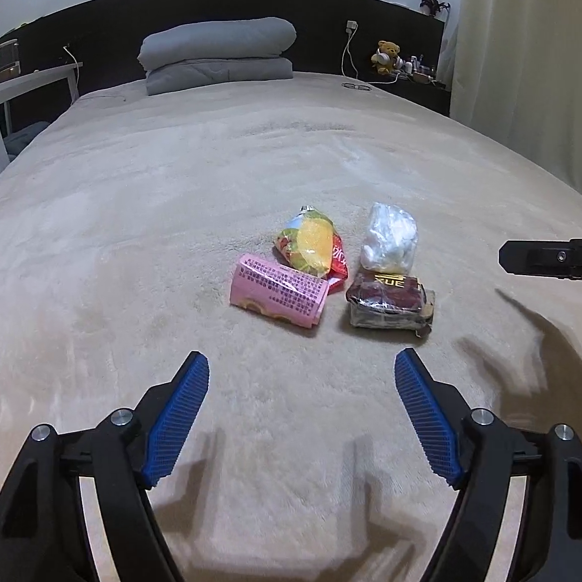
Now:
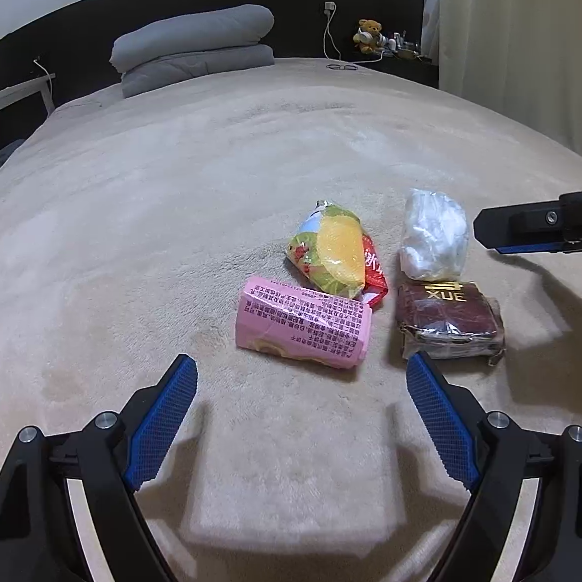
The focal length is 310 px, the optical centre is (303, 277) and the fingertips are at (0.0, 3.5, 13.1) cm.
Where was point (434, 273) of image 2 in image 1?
[382, 266]
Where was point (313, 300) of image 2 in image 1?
[287, 273]
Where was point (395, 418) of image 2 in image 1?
[339, 367]
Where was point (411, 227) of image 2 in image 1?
[368, 230]
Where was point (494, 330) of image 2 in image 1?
[419, 307]
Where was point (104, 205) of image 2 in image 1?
[133, 192]
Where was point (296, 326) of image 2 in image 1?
[273, 289]
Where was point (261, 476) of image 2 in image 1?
[236, 394]
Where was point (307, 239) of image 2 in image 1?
[290, 233]
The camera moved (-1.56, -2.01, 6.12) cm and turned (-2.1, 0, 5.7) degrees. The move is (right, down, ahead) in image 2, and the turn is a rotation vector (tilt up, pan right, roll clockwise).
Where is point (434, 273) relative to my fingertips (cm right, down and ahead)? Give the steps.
In image 1: (382, 266)
Lens distortion: too large to triangulate
Estimated depth ≈ 16.1 cm
Right of the camera ≈ 7.2 cm
Down from the camera ≈ -0.2 cm
Offset = (right, down, depth) - fingertips = (7.2, -0.2, 16.1) - (0.0, 3.5, 13.1) = (7.2, -3.7, 3.0) cm
Would the fingertips close on that exact spot? no
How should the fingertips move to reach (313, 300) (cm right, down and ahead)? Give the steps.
In image 1: (287, 273)
Lens distortion: small
Corrected for the turn = (287, 273) rotated by (2.1, 0, -5.7) degrees = (286, 263)
Shift in y = 263 - 300 = -37 px
Pixels from centre = 263 - 277 = -14 px
Depth = (focal length · move down - pixels from centre · move ahead) / shift = (310 · (-2.01) - (-14) · 6.12) / (-37) = (-623.1 - (-85.68)) / (-37) = -537.42 / (-37) = 14.5 cm
Right of the camera = (x - centre x) · depth / focal length = (313 - 303) · 14.5 / 310 = 0.5 cm
Down from the camera = (y - centre y) · depth / focal length = (300 - 277) · 14.5 / 310 = 1.1 cm
Offset = (right, down, depth) - fingertips = (0.5, 1.1, 14.5) - (0.0, 3.5, 13.1) = (0.5, -2.4, 1.4) cm
Would the fingertips close on that exact spot? no
